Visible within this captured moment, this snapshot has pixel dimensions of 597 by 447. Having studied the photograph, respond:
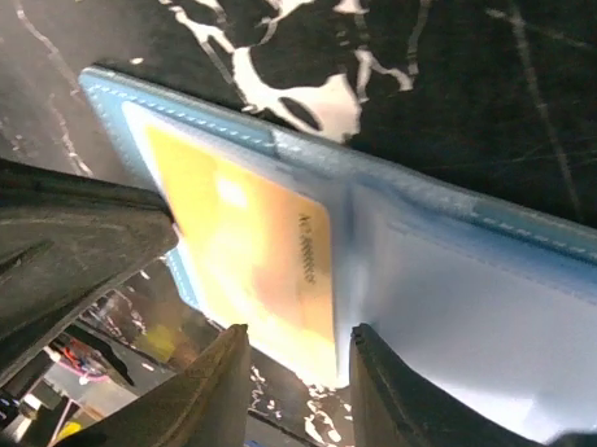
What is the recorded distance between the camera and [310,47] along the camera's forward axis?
3.92 inches

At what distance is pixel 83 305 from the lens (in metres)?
0.156

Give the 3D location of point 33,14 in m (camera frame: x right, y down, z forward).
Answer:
(-0.064, -0.050, 0.139)

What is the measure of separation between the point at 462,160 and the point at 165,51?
0.066 metres

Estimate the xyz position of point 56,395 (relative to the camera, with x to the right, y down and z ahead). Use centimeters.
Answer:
(-44.1, 31.5, 100.7)

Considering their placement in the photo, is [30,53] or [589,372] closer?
[589,372]

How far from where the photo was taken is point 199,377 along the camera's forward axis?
3.98 inches

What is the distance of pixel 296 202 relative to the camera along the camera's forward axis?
0.416 ft

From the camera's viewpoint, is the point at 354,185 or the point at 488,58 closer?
the point at 488,58

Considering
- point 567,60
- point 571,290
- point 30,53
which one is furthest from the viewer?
point 30,53

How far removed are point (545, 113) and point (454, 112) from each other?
0.57 inches

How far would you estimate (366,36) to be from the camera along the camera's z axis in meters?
0.092

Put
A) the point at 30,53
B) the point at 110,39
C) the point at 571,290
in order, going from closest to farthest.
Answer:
the point at 571,290
the point at 110,39
the point at 30,53

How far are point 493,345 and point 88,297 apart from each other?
0.352ft

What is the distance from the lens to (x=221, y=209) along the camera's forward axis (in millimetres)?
147

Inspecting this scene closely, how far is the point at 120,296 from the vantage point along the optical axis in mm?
291

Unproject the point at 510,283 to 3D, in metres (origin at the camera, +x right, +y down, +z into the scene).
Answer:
(0.040, 0.011, 0.104)

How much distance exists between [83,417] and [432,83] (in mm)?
979

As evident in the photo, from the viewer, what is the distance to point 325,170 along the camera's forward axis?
0.387 ft

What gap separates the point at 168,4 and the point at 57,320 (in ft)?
0.296

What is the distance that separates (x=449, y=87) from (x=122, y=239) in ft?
0.330

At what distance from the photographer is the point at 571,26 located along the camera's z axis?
0.074m
